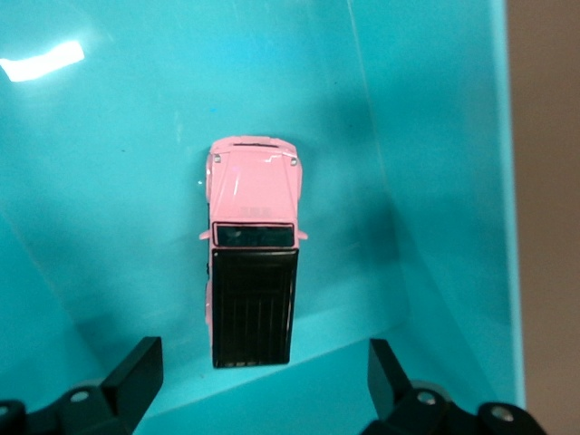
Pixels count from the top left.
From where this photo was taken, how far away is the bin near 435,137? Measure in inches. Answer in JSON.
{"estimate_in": 6.3}
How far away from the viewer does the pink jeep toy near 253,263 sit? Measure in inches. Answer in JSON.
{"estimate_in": 6.9}
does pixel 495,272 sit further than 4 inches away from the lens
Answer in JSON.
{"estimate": true}
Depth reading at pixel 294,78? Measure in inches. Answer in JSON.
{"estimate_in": 7.9}
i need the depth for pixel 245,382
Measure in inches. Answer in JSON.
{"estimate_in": 10.2}
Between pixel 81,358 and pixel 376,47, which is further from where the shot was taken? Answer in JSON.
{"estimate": "pixel 81,358"}
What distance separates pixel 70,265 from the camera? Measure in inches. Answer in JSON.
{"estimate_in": 8.2}
